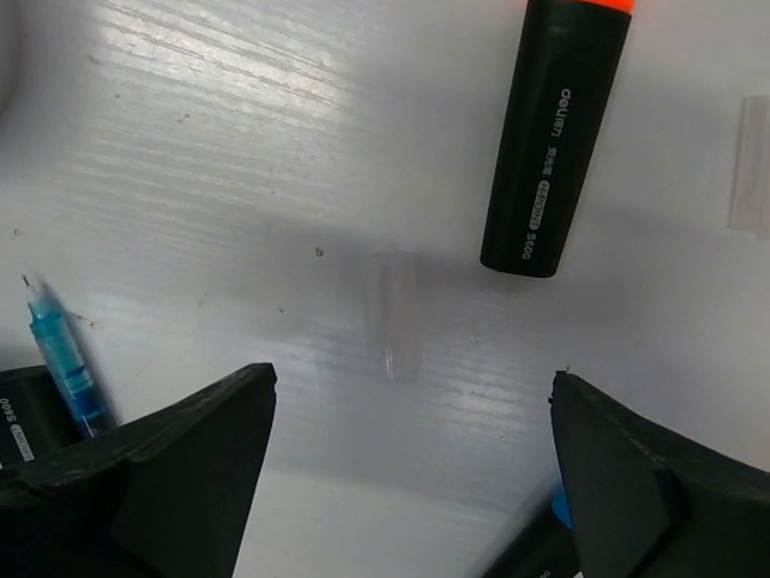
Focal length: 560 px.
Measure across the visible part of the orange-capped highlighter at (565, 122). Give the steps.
Physical size ≈ 2.5 cm
Edges: (508, 109), (598, 130)
Size in pixels = √((598 - 508)² + (130 - 109)²) = 92 px
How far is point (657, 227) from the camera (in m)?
0.174
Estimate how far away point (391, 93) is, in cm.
15.4
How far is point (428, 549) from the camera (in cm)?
21.3
